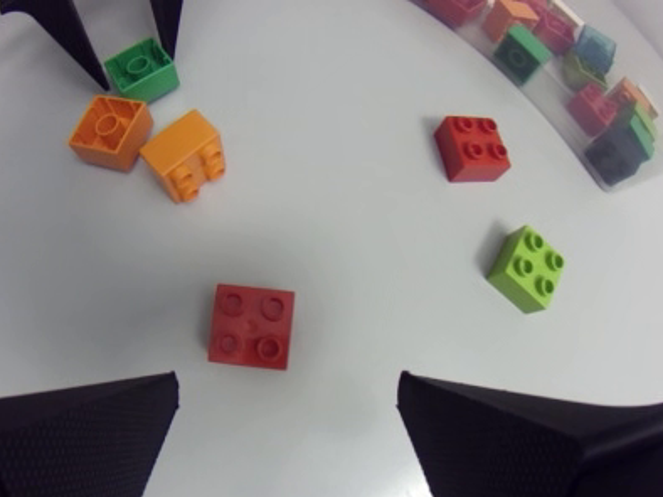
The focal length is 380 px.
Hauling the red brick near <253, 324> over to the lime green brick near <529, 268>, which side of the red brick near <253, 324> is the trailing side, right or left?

Left.

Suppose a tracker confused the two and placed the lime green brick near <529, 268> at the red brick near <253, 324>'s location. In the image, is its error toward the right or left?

Left.

